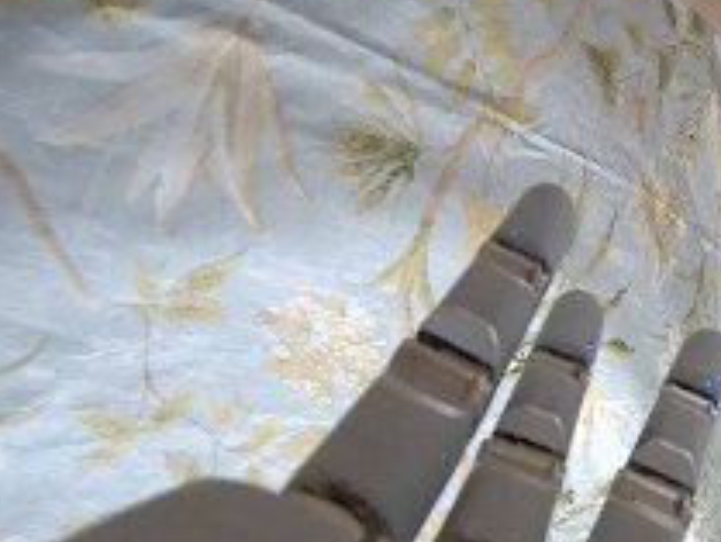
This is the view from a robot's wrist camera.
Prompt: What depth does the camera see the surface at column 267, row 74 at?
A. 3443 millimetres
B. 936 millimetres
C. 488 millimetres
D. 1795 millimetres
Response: C

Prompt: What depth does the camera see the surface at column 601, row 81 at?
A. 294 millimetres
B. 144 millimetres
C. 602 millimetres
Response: C

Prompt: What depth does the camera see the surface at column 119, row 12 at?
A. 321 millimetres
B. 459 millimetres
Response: B

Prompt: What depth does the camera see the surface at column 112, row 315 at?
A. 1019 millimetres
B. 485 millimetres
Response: B

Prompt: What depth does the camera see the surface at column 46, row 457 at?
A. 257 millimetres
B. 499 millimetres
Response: B

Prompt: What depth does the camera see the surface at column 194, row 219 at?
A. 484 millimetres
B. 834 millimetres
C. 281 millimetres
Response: A

